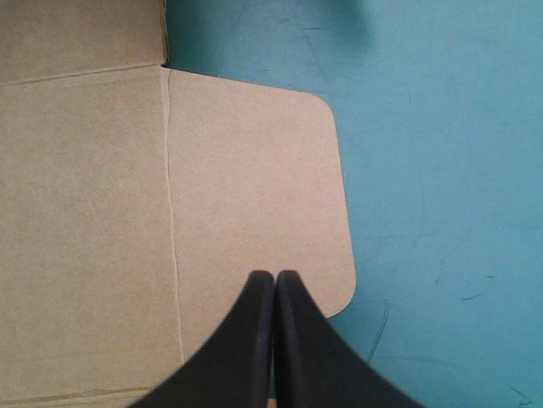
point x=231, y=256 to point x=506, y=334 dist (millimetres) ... 150
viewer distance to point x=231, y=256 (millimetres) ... 243
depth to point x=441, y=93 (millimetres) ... 255
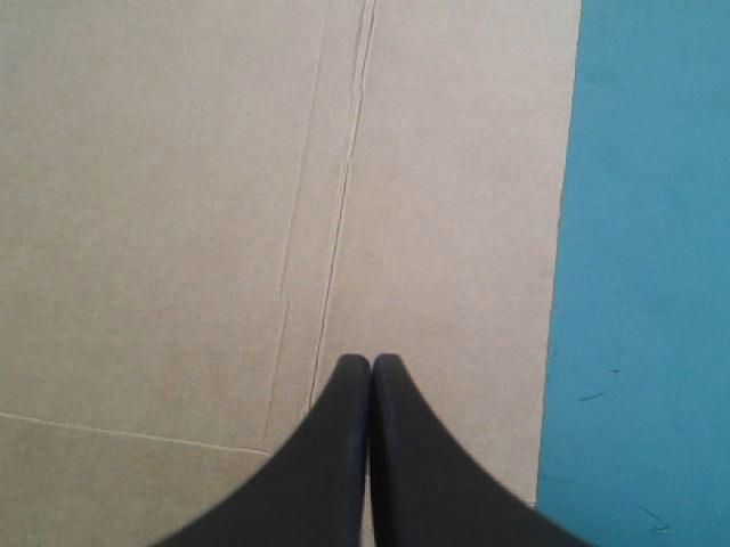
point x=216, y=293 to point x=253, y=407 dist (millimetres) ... 53
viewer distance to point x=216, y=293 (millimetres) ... 253
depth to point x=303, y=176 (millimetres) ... 263
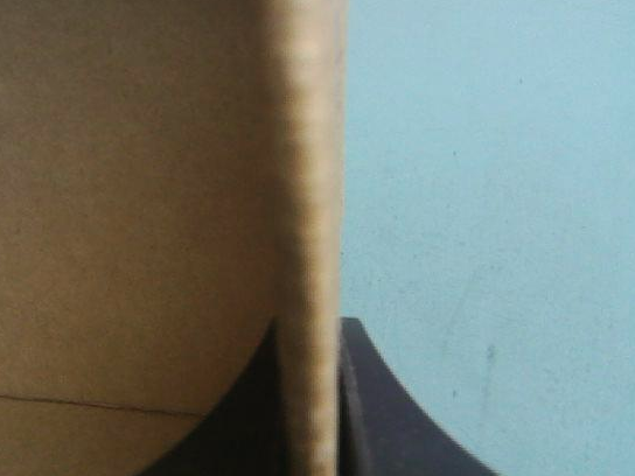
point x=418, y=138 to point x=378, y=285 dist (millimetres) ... 118
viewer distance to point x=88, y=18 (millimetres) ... 148
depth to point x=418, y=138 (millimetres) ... 431
